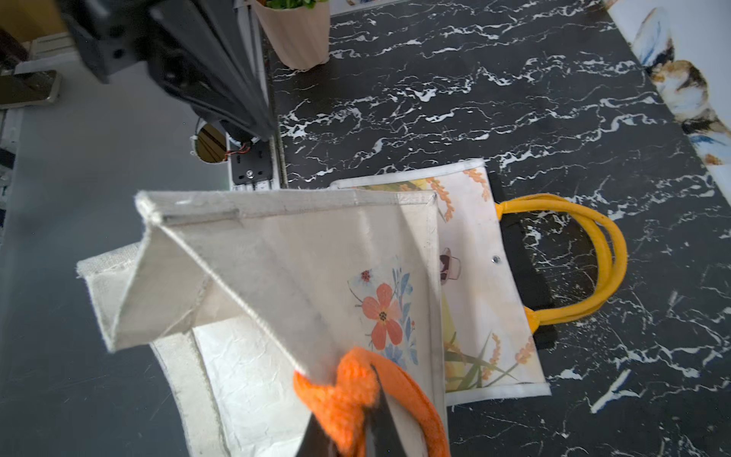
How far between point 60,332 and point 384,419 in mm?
594

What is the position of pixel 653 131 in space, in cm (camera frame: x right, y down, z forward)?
(52.5, -16.3, 44.8)

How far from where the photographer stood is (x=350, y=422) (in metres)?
0.066

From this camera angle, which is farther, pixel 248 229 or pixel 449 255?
pixel 449 255

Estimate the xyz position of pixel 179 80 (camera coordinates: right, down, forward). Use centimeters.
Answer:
(-11.8, -9.5, 17.1)

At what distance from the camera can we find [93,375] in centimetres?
38.6

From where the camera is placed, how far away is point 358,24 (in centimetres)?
55.0

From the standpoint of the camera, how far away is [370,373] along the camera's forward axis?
8.2 cm

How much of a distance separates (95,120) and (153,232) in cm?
66.7

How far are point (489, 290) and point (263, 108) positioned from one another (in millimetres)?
358

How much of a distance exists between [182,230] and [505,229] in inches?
16.84

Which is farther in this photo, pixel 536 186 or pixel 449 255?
pixel 536 186

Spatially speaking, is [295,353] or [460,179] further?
[460,179]

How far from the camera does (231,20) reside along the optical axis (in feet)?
0.514

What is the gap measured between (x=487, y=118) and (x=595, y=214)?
0.226m

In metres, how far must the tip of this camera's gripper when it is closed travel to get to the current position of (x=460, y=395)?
0.316

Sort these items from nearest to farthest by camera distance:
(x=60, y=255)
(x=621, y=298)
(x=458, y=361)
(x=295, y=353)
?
(x=295, y=353), (x=458, y=361), (x=621, y=298), (x=60, y=255)

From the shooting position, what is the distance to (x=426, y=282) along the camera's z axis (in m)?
0.258

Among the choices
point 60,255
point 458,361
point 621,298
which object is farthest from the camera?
point 60,255

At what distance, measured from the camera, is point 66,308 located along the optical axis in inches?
16.38

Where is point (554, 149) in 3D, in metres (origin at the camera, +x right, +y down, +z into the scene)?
(0.352, -0.135, 0.449)

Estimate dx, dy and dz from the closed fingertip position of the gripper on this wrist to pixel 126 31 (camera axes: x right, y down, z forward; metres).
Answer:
(-0.123, -0.150, 0.041)

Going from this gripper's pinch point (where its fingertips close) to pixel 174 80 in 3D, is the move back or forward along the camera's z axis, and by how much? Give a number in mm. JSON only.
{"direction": "forward", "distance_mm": 75}

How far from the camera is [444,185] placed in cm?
41.2

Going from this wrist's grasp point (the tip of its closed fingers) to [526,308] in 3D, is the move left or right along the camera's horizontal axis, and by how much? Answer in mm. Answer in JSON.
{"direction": "right", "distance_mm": 237}

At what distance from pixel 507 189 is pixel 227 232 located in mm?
467

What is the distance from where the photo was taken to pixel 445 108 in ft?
1.586
